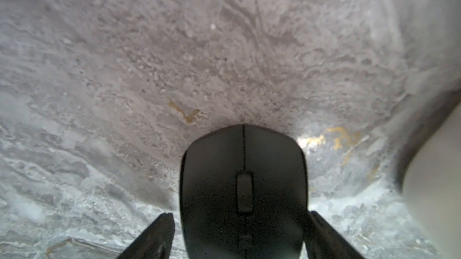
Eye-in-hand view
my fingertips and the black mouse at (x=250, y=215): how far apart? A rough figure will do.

about 0.03 metres

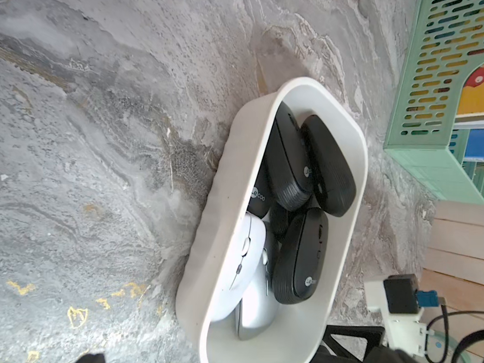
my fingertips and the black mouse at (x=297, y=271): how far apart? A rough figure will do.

about 0.18 metres

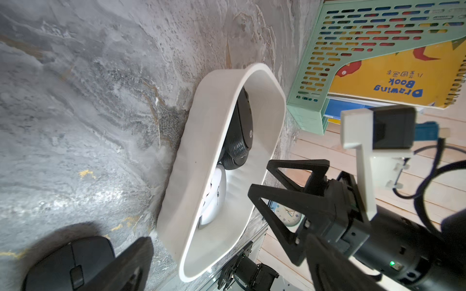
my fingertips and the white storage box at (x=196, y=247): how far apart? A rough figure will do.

about 0.16 metres

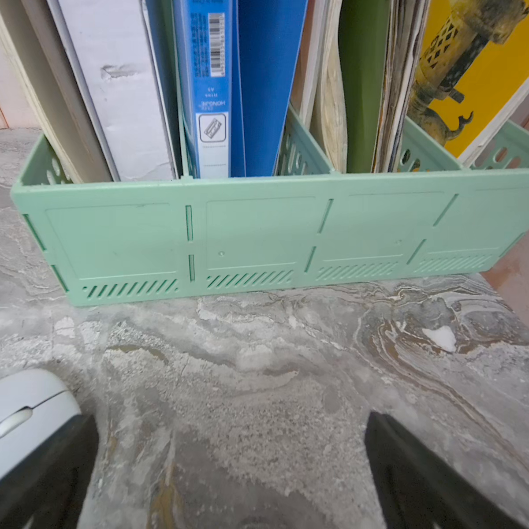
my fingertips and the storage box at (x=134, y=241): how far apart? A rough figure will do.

about 0.11 metres

